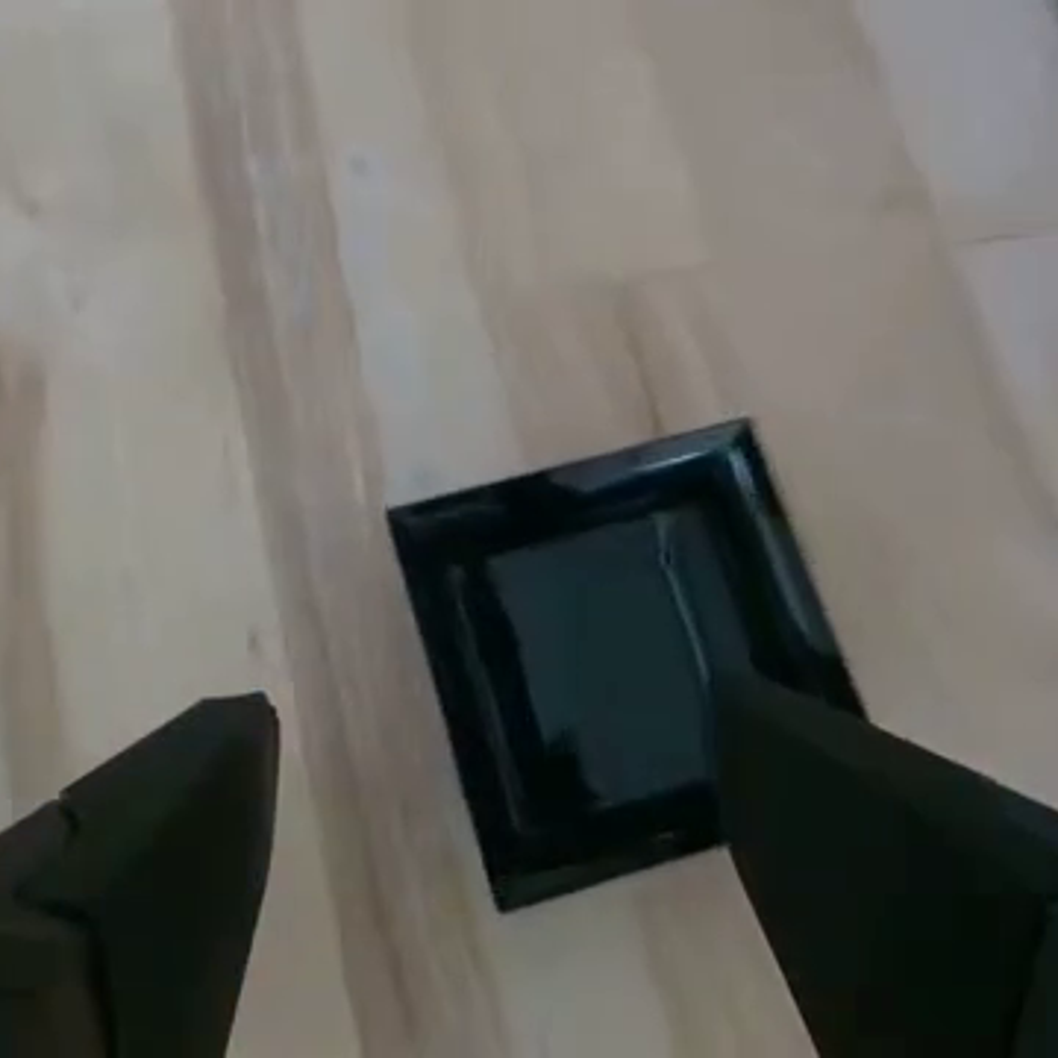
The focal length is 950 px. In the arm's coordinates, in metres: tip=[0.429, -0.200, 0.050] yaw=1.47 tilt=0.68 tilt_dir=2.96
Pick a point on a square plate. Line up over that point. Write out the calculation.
Square plate: pixel (606, 571)
Where the gripper would land: (448, 745)
Gap right in the image ≈ 0.025 m
Gap up in the image ≈ 0.027 m
Image right, in the arm's axes = (cos(yaw), sin(yaw)) = (cos(1.47), sin(1.47)) = (0.101, 0.995)
Image up, in the arm's axes = (-sin(yaw), cos(yaw)) = (-0.995, 0.101)
Move = gap right · image right + gap up · image up = 0.025 · (0.101, 0.995) + 0.027 · (-0.995, 0.101) = (-0.024, 0.028) m
New position = tip + move = (0.429, -0.200) + (-0.024, 0.028) = (0.405, -0.172) m
Distance to move = √((-0.024)² + 0.028²) = 0.037 m
Lined up before the move (within 0.02 m)? 0.037 ≥ 0.02, so no
